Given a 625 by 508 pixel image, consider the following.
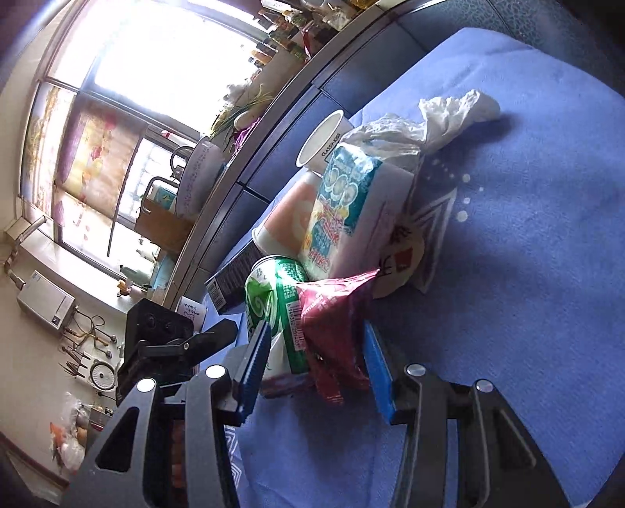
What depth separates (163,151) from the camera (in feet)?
3.699

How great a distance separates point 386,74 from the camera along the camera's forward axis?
532 millimetres

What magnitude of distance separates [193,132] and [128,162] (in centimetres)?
45.6

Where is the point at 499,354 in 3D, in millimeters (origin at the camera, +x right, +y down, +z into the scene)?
(94, 45, 89)

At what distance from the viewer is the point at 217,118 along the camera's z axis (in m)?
0.968

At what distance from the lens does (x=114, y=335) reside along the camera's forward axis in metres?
1.235

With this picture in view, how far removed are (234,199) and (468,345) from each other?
0.748 meters

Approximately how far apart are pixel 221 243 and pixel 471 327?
82.1 centimetres

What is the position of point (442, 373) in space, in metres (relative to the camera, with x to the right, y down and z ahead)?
(0.073, 0.061, 0.113)

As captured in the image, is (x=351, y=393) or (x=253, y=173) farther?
(x=253, y=173)

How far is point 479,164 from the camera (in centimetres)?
12.2

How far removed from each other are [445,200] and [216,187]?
70.9 centimetres

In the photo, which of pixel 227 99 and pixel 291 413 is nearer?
pixel 291 413

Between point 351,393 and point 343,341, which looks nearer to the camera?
point 343,341

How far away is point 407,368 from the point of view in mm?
78

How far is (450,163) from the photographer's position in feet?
0.468

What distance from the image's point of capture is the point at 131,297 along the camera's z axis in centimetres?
142.5
